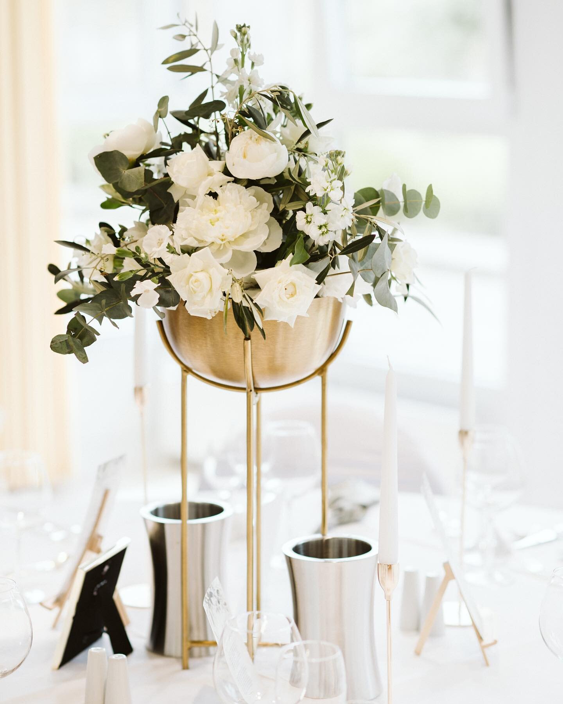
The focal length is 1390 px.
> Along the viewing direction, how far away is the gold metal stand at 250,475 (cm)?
About 172.4 centimetres from the camera.
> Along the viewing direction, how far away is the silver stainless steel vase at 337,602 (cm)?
About 166.0 centimetres from the camera.
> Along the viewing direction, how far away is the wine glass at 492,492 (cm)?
About 211.4 centimetres from the camera.
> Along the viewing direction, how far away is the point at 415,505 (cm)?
About 243.2 centimetres from the camera.
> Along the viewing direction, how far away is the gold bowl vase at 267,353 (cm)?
About 170.7 centimetres from the camera.
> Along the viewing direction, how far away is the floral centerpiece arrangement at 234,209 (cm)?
About 160.4 centimetres from the camera.
